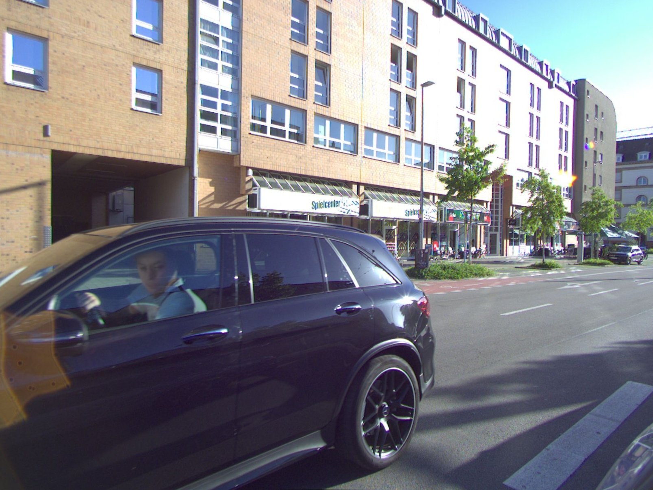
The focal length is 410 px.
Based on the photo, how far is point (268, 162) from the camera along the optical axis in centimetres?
1973

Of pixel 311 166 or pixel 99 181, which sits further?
pixel 99 181

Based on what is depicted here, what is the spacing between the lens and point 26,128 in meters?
13.4

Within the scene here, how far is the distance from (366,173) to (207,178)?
9840 millimetres

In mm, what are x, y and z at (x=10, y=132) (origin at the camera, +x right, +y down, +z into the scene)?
(-10407, -3571, 13159)

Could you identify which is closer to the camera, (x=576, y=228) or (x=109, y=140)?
(x=109, y=140)

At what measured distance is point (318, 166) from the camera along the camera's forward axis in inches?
858

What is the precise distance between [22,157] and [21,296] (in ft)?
45.0

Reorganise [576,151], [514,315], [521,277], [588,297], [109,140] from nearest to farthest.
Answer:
[514,315] → [588,297] → [109,140] → [521,277] → [576,151]

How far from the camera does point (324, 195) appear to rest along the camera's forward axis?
2145cm

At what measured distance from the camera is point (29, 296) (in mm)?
2619

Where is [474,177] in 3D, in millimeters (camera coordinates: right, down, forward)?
(7127, -3121, 19629)

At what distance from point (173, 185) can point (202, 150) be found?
7.01 feet

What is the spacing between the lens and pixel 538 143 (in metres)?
40.6

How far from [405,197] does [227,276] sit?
25095 millimetres

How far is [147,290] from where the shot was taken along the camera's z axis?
3.28 metres

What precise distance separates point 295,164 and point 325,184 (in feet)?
7.88

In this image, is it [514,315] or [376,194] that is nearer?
[514,315]

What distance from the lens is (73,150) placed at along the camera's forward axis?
1434 centimetres

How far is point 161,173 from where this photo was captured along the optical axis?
19.9m

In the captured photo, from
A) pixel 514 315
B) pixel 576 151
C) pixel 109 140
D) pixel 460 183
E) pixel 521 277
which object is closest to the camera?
pixel 514 315

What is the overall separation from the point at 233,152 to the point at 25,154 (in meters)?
8.08

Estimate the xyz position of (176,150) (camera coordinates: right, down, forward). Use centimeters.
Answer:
(-624, -381, 1674)
